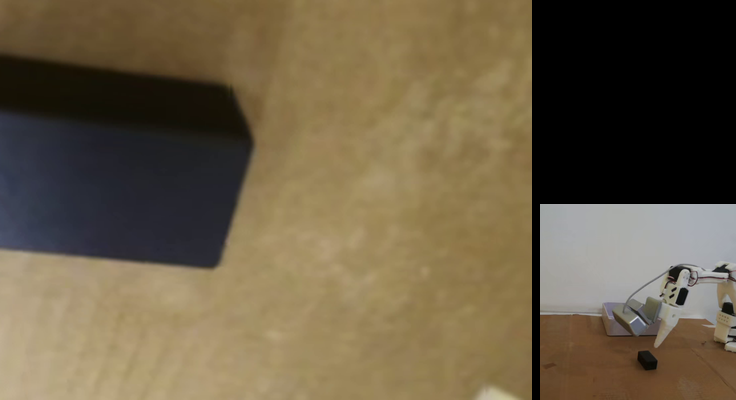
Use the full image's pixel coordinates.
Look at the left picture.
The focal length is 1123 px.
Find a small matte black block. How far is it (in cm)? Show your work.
Pixel: (85, 178)
Edge pixels: (75, 255), (98, 70)
Size in pixels = √((98 - 75)² + (255 - 70)²) = 186 px
Real size ≈ 2.2 cm
Depth = focal length × real size / size in pixels = 1123 × 2.2 / 186 = 13.3 cm
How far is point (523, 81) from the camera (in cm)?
13.9
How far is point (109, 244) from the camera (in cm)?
13.1
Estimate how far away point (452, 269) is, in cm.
16.0
